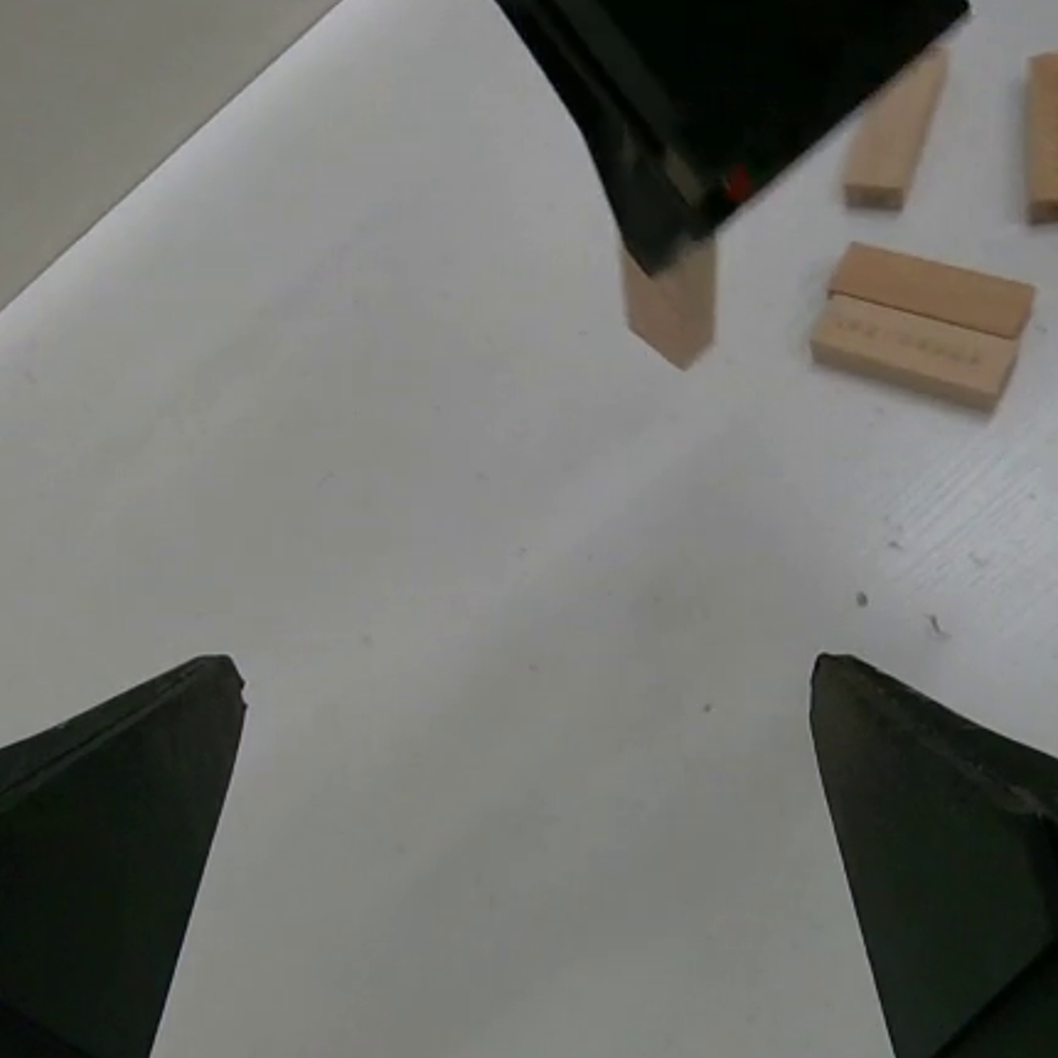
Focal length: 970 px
How long does the light tan wood block located at (928, 357) measure from end to end? I need it in millimetres.
75 mm.
Edge to edge, how wide is the light tan wood block located at (928, 357)? I need it in millimetres.
28 mm.
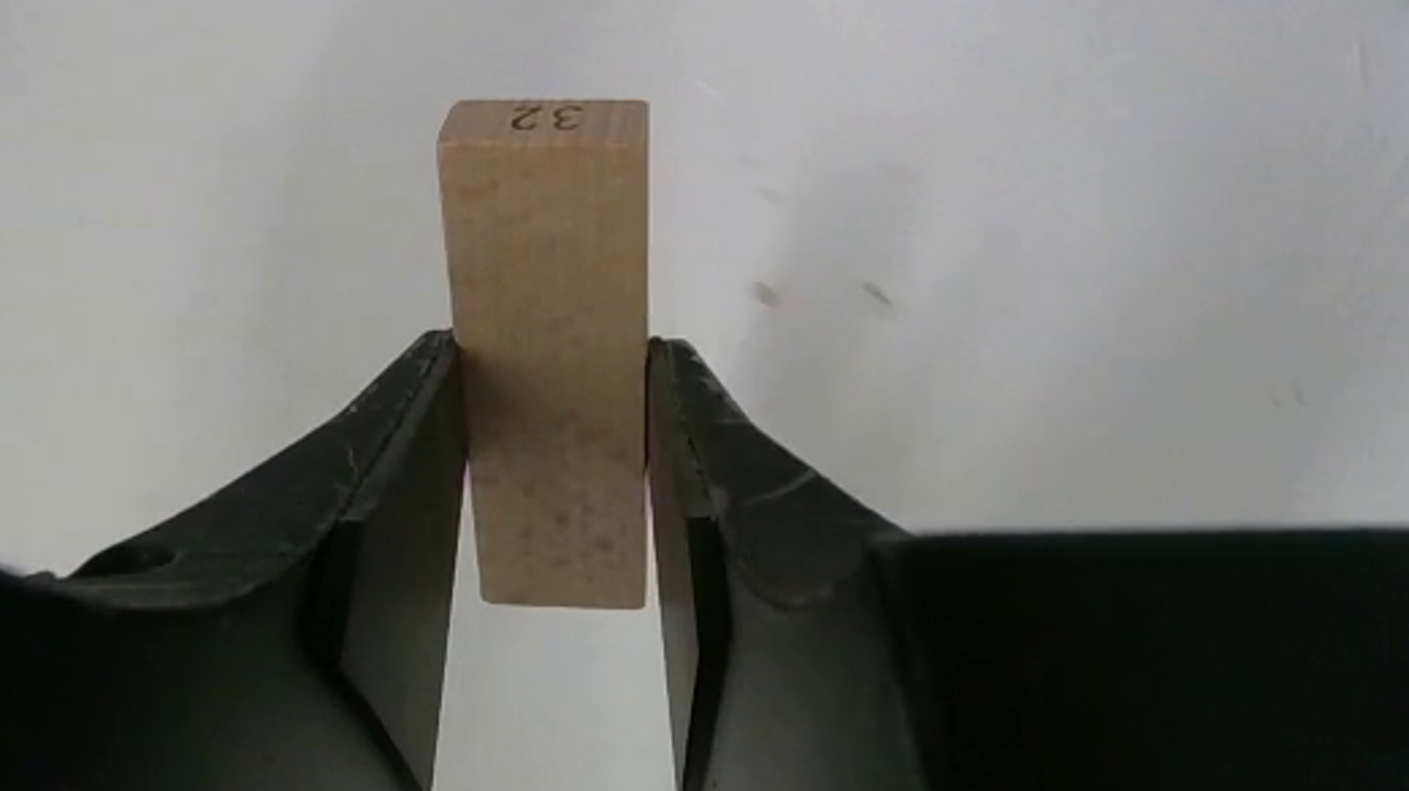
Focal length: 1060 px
Edge to edge, how wide is the plank located at (543, 180)? I need it in millimetres.
23 mm.
